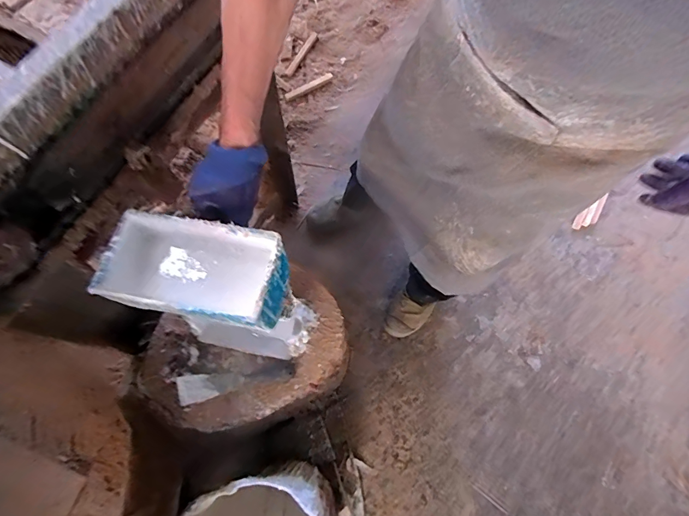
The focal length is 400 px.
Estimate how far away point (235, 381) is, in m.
0.647
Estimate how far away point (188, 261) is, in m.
0.409
